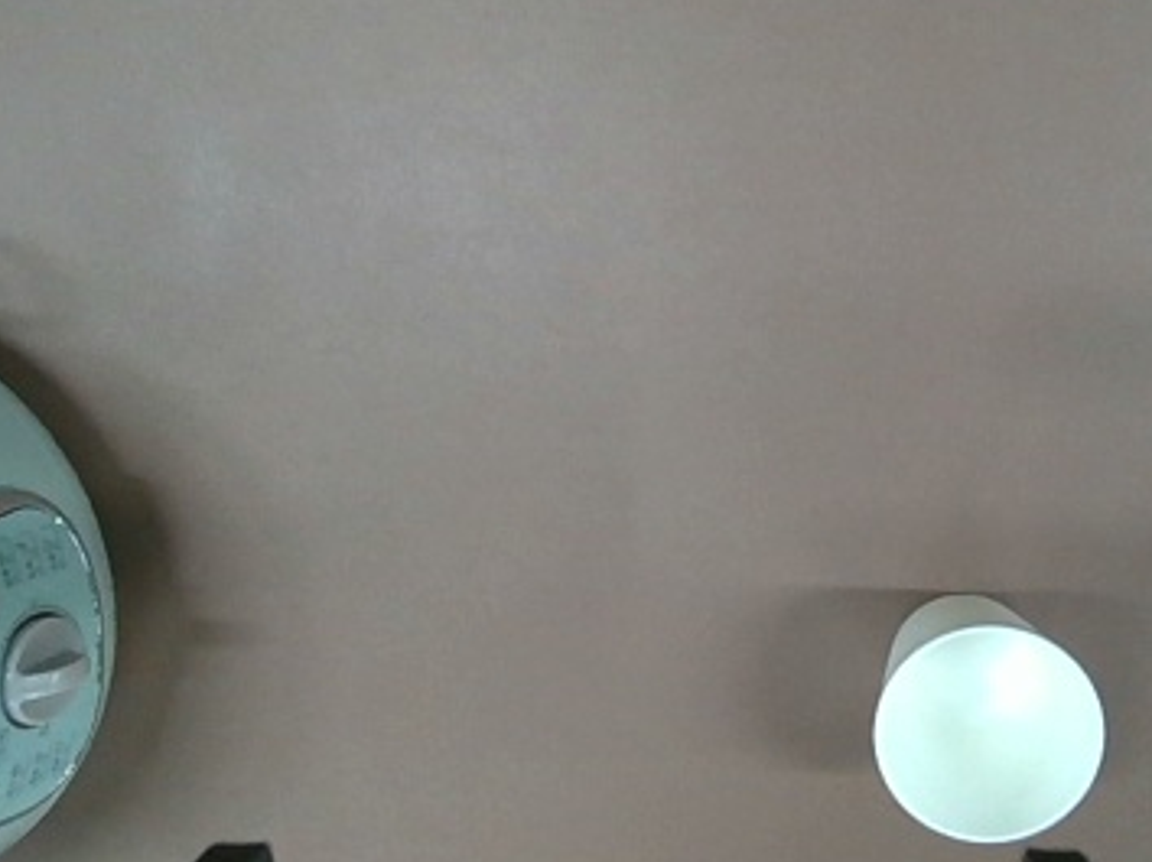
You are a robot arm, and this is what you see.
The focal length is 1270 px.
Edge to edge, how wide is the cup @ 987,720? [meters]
It's about 0.081 m across.
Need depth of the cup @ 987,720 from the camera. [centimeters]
The cup @ 987,720 sits about 42.3 cm away.
